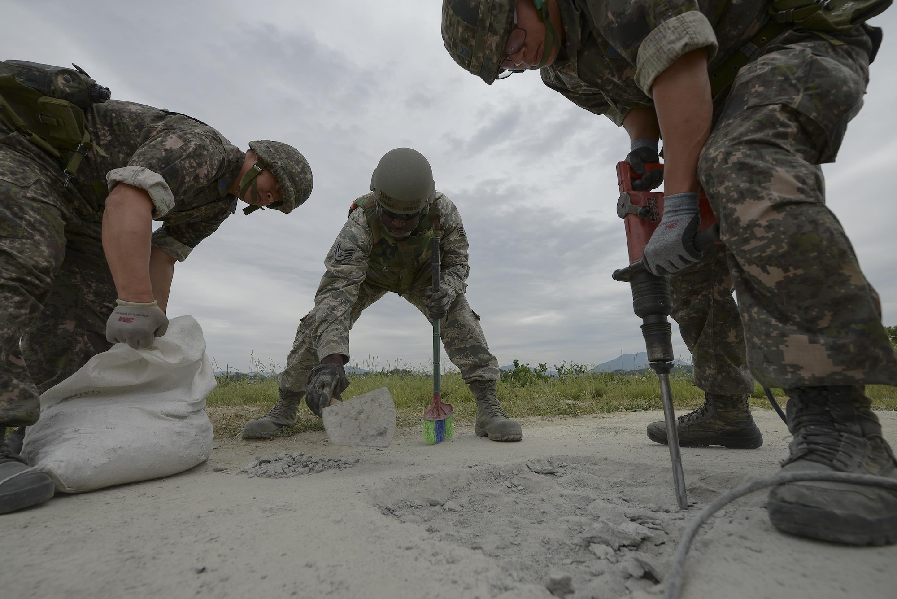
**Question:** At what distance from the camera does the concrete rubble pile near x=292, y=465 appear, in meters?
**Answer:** 1.52

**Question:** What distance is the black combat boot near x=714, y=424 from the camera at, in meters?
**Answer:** 1.63

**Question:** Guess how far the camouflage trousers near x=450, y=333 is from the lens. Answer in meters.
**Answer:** 2.25

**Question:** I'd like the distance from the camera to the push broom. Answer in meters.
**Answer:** 2.08

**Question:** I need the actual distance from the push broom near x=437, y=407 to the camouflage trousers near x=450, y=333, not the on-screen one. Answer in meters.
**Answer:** 0.33

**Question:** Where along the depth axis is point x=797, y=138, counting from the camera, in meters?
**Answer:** 1.02

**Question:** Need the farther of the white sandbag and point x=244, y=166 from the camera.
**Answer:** point x=244, y=166

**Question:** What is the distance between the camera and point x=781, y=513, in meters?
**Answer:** 0.86

